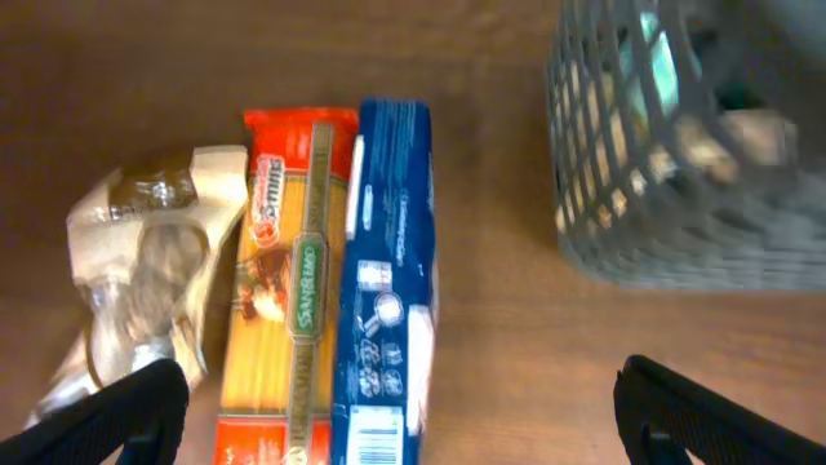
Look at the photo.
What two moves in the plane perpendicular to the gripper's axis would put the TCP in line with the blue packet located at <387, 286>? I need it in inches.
0.7 in to the left, 3.1 in down
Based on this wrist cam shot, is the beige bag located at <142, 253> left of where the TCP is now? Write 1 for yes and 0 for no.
1
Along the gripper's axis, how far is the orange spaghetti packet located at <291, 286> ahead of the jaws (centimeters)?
19.1 cm
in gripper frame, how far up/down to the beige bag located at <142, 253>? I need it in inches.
3.1 in down
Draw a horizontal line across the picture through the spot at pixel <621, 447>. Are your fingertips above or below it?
above
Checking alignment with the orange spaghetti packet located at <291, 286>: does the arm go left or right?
left
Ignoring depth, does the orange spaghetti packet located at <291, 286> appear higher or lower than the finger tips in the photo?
higher
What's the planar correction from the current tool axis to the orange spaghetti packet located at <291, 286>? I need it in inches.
3.6 in to the left, 3.9 in down
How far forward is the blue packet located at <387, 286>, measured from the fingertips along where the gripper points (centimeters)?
16.0 cm
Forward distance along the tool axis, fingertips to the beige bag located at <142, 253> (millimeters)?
203 mm
